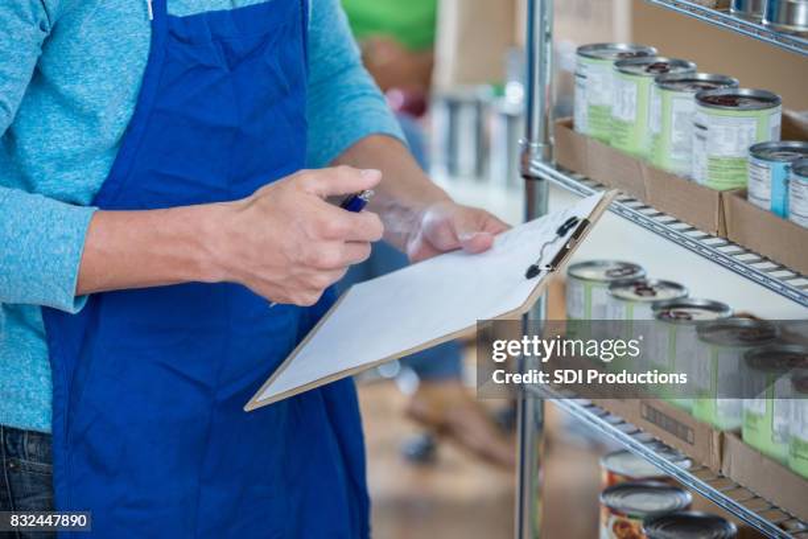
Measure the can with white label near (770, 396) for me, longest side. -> 0.10 meters.
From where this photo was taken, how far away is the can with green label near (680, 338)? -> 1.93 meters.
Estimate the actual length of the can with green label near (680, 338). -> 0.10 meters.
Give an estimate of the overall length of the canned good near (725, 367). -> 0.10 meters.
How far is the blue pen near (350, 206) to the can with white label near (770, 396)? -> 0.40 meters.
